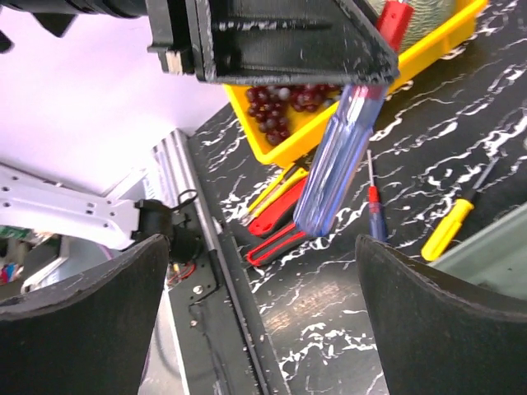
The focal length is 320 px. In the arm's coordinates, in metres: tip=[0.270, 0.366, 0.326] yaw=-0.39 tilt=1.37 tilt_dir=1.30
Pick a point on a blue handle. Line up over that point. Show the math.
Blue handle: at (338, 157)
Where the gripper would land: (396, 315)
Gap right in the image ≈ 0.034 m, after correcting for the viewing angle (in raw pixels, the point is left of the landing spot)
Gap up in the image ≈ 0.045 m
Image right, in the arm's axes = (cos(yaw), sin(yaw)) = (cos(-0.39), sin(-0.39)) = (0.925, -0.380)
Image up, in the arm's axes = (-sin(yaw), cos(yaw)) = (0.380, 0.925)
Move = gap right * image right + gap up * image up = 0.034 * (0.925, -0.380) + 0.045 * (0.380, 0.925) = (0.049, 0.029) m
New position = tip + move = (0.270, 0.366) + (0.049, 0.029) = (0.319, 0.395) m
Length of the move = sqrt(0.049^2 + 0.029^2) = 0.057 m
Lined up before moving (within 0.02 m)? 0.057 >= 0.02, so no
